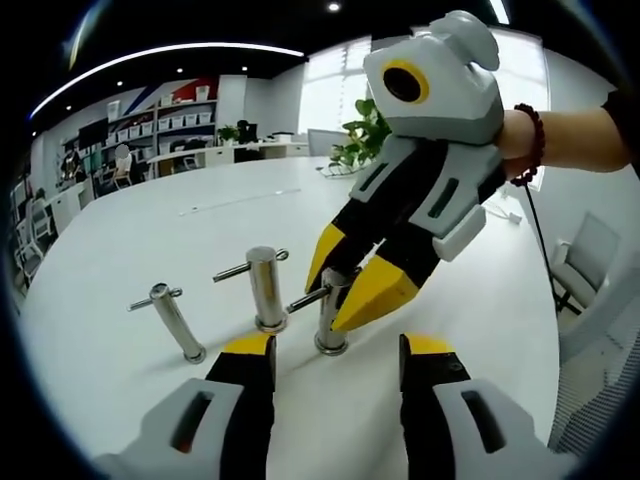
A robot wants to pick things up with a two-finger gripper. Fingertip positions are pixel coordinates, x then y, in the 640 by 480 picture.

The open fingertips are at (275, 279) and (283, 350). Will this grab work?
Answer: No

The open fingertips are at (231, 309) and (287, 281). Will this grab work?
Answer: No

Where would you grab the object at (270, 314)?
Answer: [[236, 282], [289, 308]]

